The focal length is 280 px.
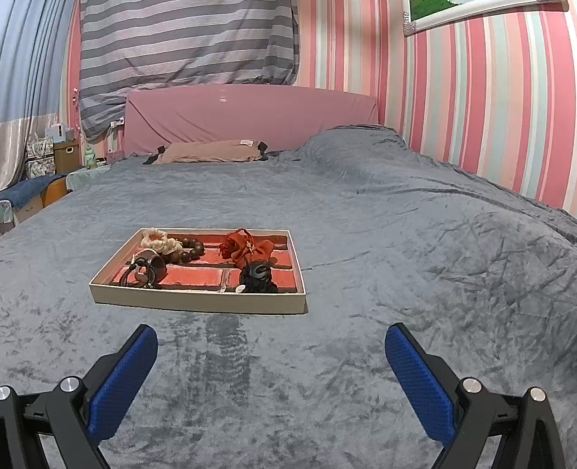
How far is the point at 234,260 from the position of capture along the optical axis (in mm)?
493

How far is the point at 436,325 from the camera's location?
0.364 meters

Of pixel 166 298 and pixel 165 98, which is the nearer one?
pixel 166 298

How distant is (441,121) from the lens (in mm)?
1366

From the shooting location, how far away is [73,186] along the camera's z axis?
5.314 feet

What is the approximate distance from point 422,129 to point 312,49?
1.097 meters

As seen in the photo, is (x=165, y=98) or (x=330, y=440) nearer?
(x=330, y=440)

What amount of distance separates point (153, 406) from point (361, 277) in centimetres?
38.5

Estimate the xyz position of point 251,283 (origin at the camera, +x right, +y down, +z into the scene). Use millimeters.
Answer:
(-56, 75, 420)

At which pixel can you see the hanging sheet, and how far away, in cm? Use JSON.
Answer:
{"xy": [188, 31], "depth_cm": 157.5}

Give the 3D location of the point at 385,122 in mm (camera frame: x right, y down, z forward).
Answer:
(787, -895, 2004)

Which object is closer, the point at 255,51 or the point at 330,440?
the point at 330,440

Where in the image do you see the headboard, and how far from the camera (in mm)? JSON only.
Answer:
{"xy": [251, 116], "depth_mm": 1930}

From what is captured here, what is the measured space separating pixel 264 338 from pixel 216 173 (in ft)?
3.558

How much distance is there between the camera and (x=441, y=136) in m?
1.380

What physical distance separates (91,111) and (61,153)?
0.429 metres

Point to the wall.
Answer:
[516,112]

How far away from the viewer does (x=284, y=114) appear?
6.432ft

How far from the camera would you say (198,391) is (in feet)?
0.811

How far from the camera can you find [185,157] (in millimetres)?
1621
